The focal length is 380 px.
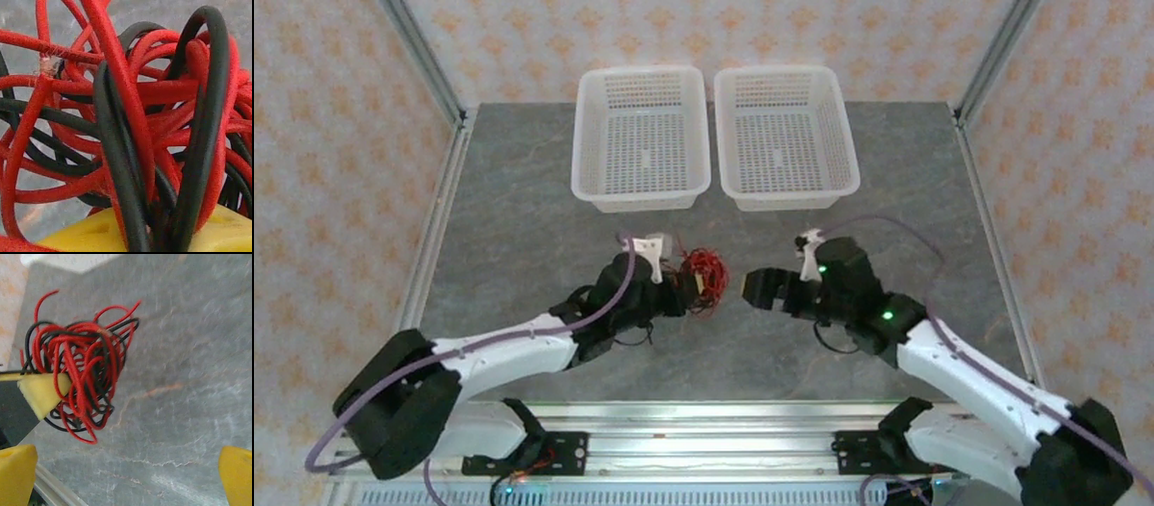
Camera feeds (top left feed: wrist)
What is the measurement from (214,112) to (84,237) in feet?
0.121

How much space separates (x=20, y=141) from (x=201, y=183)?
5.1 cm

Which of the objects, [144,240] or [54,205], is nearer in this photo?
[144,240]

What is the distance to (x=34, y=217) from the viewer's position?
0.193 metres

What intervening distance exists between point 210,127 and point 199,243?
0.025 metres

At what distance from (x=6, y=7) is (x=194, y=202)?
0.181 meters

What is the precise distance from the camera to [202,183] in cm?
6.2

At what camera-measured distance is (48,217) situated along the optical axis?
0.646 ft

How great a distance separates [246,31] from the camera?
0.349m

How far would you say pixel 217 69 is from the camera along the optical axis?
64mm

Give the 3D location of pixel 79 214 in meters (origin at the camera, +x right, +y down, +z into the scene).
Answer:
(-0.024, 0.046, 0.207)

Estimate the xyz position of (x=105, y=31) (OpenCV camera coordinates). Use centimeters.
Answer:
(-0.4, -1.7, 6.6)

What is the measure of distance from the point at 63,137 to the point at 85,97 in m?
0.014

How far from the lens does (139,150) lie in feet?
0.230

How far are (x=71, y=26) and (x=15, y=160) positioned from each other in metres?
0.151

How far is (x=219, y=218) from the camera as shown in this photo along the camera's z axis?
3.29 inches

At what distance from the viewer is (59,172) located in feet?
0.362

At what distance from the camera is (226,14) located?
335 millimetres

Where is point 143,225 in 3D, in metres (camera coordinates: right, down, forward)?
(0.003, 0.016, 0.064)
